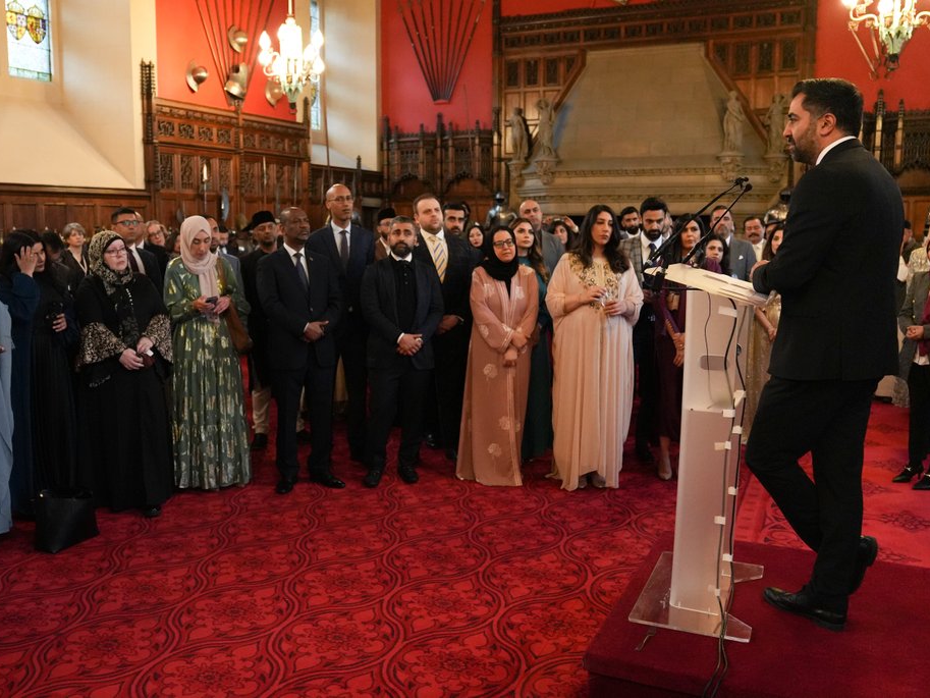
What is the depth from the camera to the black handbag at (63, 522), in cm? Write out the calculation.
Opposite edges: (34, 528), (98, 528)
True size parallel to the image plane ≈ 30.1 cm
Apparent size = 98 − 34 = 64 px
Focal length ≈ 790 px
Distance from the camera = focal length × true size ÷ apparent size = 790 × 30.1 ÷ 64 = 371.5 cm
